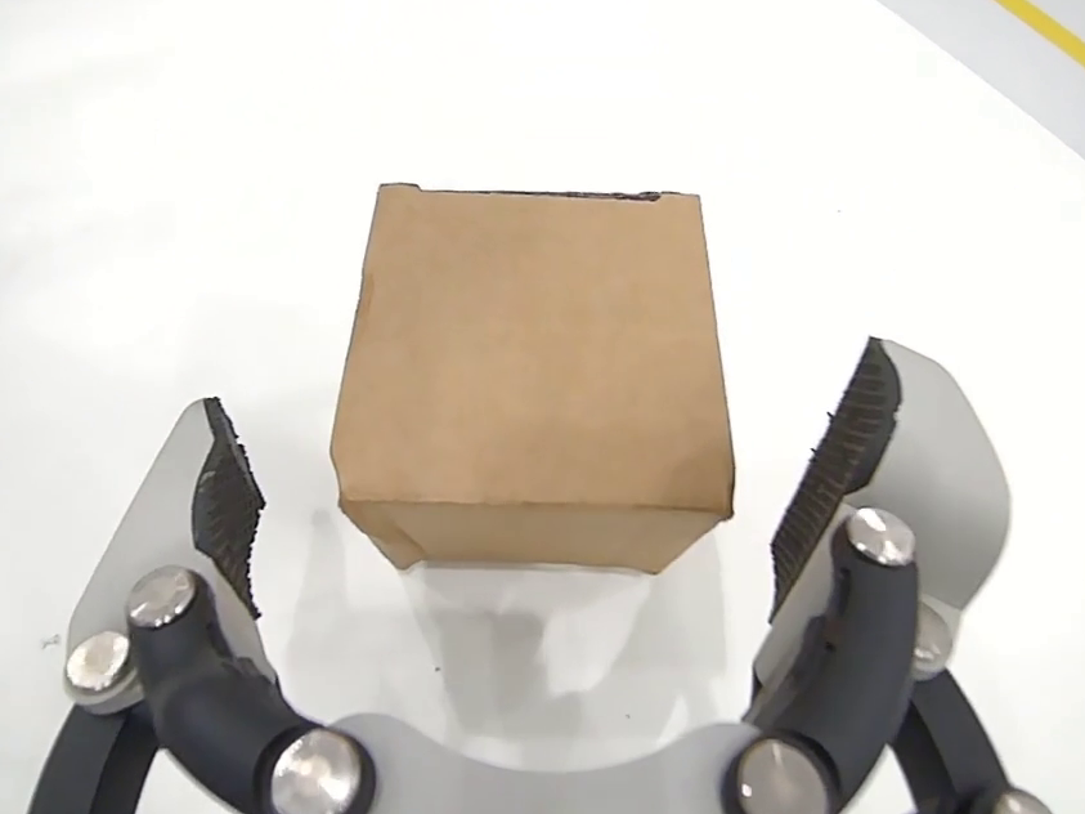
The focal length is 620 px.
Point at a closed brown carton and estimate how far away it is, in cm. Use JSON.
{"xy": [536, 352], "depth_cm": 13.3}
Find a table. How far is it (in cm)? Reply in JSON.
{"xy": [21, 157], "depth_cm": 27.4}
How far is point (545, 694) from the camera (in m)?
0.176
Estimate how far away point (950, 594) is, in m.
0.083
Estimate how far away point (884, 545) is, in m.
0.079
